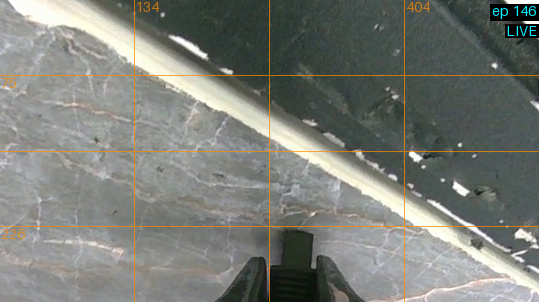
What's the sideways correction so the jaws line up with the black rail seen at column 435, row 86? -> right 0.034 m
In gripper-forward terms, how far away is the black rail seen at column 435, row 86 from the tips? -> about 0.008 m
